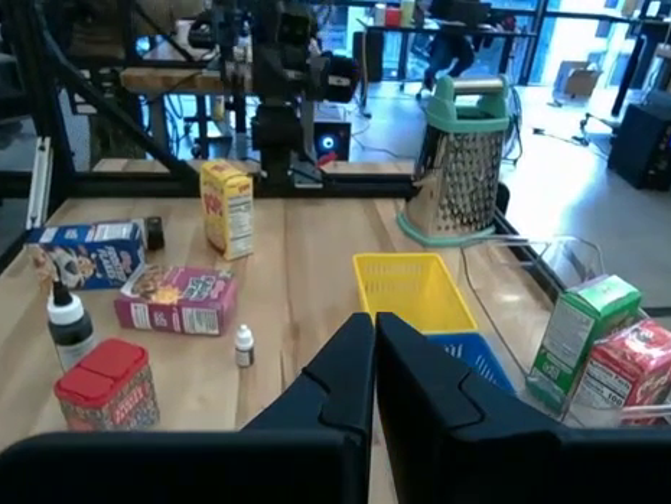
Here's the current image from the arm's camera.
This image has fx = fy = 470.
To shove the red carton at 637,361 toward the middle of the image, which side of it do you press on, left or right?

right

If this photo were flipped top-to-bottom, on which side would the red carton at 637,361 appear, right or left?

right

